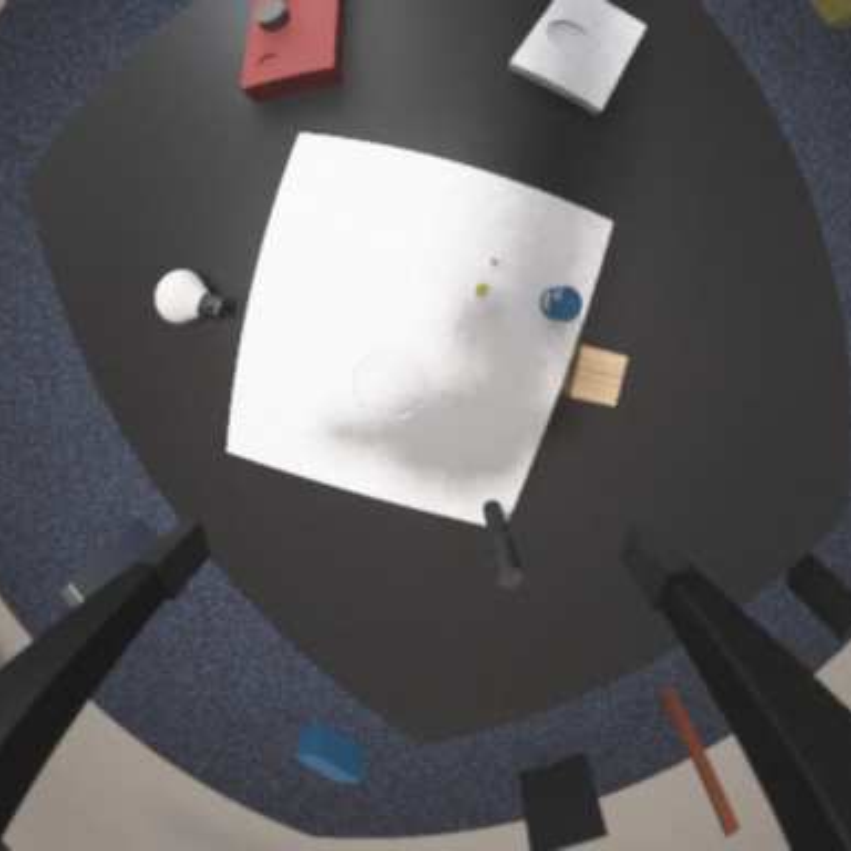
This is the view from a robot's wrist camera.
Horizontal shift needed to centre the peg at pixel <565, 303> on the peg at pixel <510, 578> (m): 0.131
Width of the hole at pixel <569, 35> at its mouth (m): 0.036
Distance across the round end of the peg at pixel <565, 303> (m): 0.019
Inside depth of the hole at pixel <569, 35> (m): 0.005
